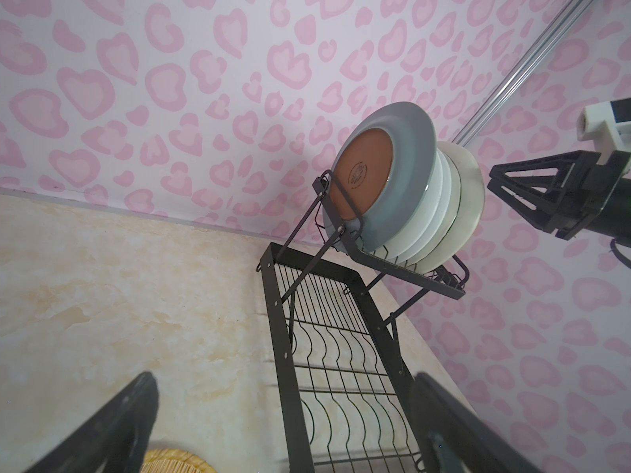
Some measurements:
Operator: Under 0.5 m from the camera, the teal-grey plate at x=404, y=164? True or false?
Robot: true
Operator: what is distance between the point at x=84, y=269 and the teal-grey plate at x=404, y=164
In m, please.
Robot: From the point at x=84, y=269 to the teal-grey plate at x=404, y=164 it is 0.485 m.
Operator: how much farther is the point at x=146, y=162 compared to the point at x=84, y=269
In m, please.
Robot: The difference in camera distance, the point at x=146, y=162 minus the point at x=84, y=269, is 0.117 m.
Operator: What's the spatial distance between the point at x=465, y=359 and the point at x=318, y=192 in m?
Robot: Taking depth into account, the point at x=465, y=359 and the point at x=318, y=192 are 0.663 m apart.
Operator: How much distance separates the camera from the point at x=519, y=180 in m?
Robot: As far as I can tell, the point at x=519, y=180 is 0.398 m from the camera.
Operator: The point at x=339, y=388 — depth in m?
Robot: The point at x=339, y=388 sits 0.486 m from the camera.
